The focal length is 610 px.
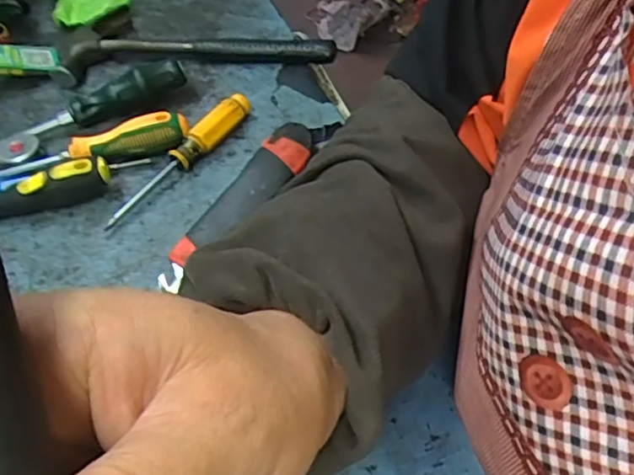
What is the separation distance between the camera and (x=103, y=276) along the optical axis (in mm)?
409

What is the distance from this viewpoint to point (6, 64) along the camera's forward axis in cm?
55.9

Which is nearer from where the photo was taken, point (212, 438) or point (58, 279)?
point (212, 438)

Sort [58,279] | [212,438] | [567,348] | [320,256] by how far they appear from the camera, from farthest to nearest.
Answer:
1. [58,279]
2. [320,256]
3. [567,348]
4. [212,438]

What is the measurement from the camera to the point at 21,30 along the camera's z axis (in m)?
0.655

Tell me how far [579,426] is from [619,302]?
0.053 metres

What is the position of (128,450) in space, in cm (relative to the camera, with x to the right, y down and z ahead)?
(-4.2, 4.8, 13.8)

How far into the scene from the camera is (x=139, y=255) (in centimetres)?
41.4

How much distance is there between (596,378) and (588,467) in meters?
0.029

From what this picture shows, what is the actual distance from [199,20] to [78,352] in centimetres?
56.2

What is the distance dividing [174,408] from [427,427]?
0.199 metres

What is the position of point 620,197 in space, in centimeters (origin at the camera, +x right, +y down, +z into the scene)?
(7.3, -1.0, 14.8)

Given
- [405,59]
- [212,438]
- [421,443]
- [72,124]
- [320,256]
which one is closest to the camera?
[212,438]

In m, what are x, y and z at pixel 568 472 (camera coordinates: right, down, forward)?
(0.075, 0.070, 0.182)

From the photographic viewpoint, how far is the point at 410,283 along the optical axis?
248 millimetres

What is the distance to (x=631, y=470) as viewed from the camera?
0.546 ft

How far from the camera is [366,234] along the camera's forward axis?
0.251 m

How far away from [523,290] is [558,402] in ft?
0.117

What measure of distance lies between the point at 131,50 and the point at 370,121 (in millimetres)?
348

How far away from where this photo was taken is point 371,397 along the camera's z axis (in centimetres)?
20.8

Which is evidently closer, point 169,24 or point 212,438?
point 212,438

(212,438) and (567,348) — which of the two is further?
(567,348)

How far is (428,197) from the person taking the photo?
0.289m
